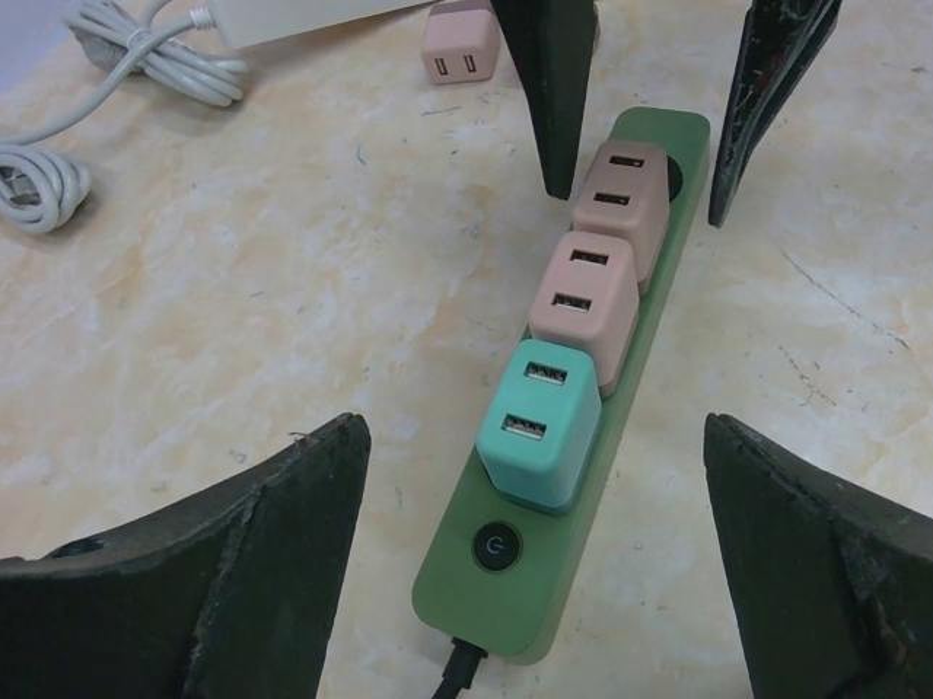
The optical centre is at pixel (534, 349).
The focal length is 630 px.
Q1. From the gripper camera's point of view, where exactly is the teal plug? Please answer with x, y, z in cm using the axes x right, y up, z forward.
A1. (0.1, -2.3, 18.1)

Q2. Please provide the camera-relative position of the green power strip as an (x, y, z) triple in cm, using the convention x right, y up, z forward.
A2. (-1.1, -8.3, 20.1)

